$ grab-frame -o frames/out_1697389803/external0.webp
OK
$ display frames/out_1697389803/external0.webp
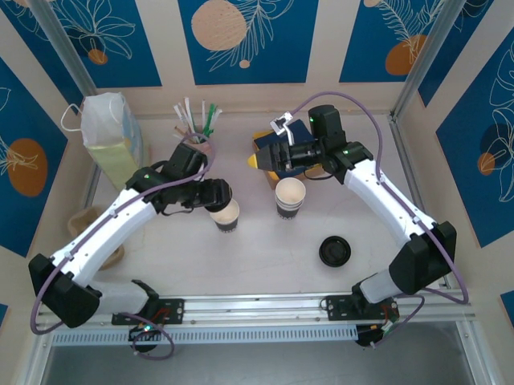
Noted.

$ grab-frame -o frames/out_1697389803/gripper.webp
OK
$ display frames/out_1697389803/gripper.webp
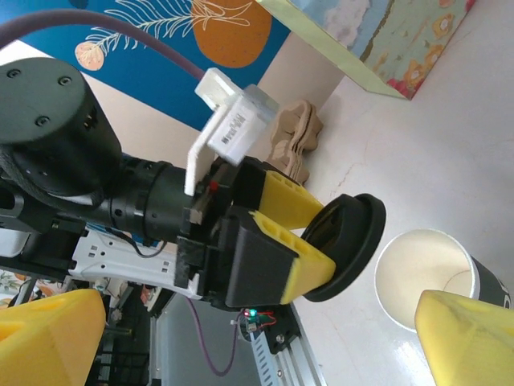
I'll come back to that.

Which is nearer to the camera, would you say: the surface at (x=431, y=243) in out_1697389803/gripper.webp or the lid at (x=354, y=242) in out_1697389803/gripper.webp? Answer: The lid at (x=354, y=242) in out_1697389803/gripper.webp.
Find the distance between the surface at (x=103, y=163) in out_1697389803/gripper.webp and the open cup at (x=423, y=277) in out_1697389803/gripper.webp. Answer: Around 31.8 cm.
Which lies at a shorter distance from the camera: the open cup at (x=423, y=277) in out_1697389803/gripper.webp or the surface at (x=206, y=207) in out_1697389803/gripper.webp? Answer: The surface at (x=206, y=207) in out_1697389803/gripper.webp.
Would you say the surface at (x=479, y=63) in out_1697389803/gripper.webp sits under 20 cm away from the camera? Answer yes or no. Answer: No.
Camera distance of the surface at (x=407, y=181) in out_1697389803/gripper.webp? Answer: Around 43.8 cm.
